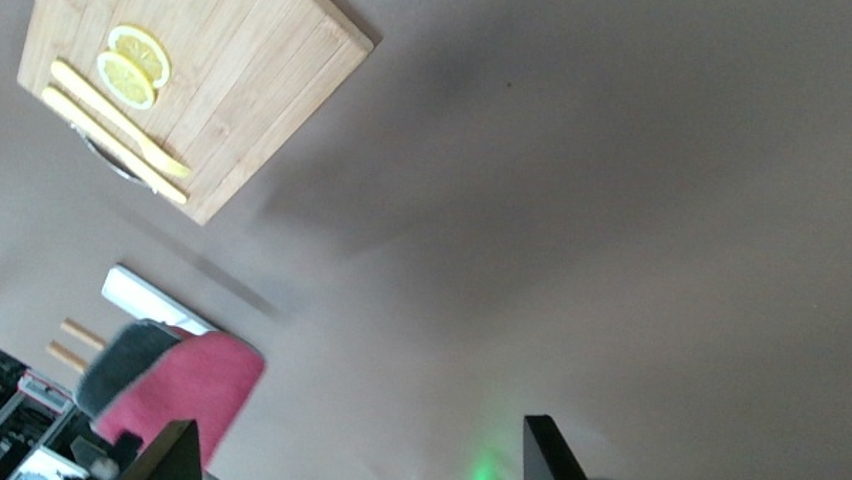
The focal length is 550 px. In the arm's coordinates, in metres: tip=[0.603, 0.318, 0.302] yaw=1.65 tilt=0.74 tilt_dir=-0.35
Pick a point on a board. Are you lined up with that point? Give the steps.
Board: at (200, 40)
Where the gripper would land if it went straight down: (537, 19)
Offset right in the image ≈ -0.259 m
Offset up in the image ≈ -0.044 m
Image right, in the arm's axes = (cos(yaw), sin(yaw)) = (cos(1.65), sin(1.65)) = (-0.079, 0.997)
Image up, in the arm's axes = (-sin(yaw), cos(yaw)) = (-0.997, -0.079)
Move = offset right × image right + offset up × image up = -0.259 × (-0.079, 0.997) + (-0.044) × (-0.997, -0.079) = (0.064, -0.255) m
Target = tip + move = (0.603, 0.318) + (0.064, -0.255) = (0.667, 0.063) m
Distance to move = √(0.064² + (-0.255)²) = 0.263 m
Lined up (within 0.02 m)? 0.263 ≥ 0.02, so no
